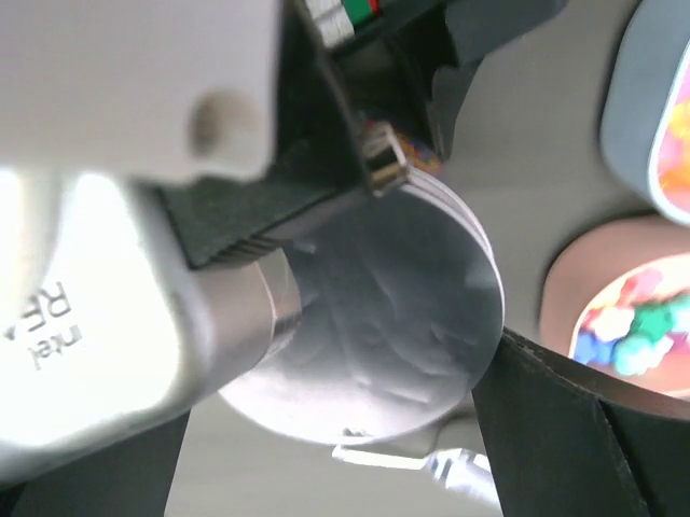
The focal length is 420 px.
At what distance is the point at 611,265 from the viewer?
0.193m

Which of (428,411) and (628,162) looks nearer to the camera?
(428,411)

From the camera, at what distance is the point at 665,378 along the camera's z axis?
0.242 meters

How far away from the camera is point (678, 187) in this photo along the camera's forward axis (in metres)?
0.185

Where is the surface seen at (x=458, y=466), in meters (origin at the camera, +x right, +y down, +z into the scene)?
(0.076, 0.137, 0.279)

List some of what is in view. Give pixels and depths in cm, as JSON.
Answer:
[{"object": "silver metal scoop", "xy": [431, 465], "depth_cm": 29.0}]

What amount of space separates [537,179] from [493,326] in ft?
0.421

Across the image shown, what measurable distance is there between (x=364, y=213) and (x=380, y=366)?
0.041 m

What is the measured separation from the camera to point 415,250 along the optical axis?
0.095 metres

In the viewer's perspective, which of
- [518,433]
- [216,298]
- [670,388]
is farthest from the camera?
[670,388]

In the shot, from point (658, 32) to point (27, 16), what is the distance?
186 mm

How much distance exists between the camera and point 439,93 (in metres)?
0.138

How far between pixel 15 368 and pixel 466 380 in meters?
0.096

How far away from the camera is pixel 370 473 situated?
34.0 centimetres

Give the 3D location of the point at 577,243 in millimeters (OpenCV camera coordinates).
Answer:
(119, -9, 216)

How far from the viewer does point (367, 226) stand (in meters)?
0.093

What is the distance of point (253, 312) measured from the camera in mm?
43

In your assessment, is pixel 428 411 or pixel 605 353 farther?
pixel 605 353
